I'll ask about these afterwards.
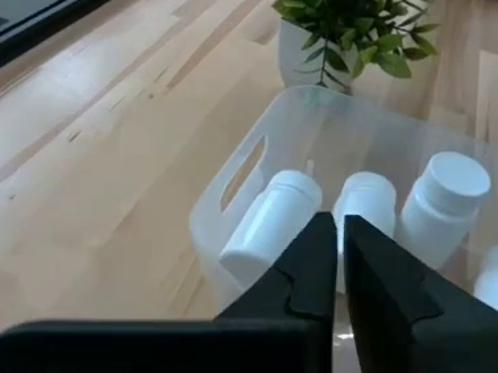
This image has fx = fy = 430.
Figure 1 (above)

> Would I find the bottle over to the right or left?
right
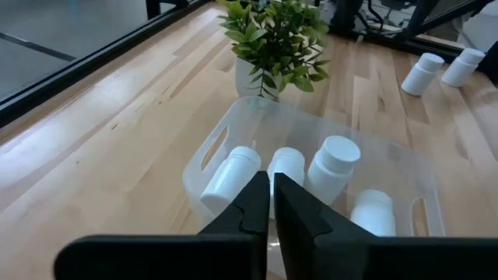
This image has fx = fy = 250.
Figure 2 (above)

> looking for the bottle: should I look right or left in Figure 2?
right
